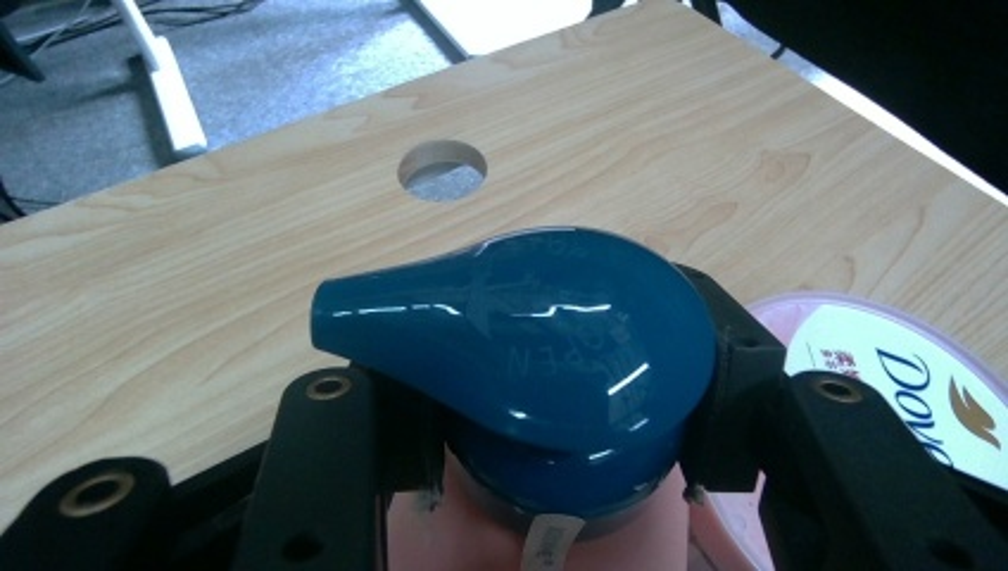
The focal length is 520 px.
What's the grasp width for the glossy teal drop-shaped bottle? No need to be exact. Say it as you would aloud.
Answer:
five centimetres
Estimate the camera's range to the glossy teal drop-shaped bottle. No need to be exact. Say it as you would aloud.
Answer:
seven centimetres
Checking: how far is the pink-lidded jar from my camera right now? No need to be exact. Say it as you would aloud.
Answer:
fifteen centimetres
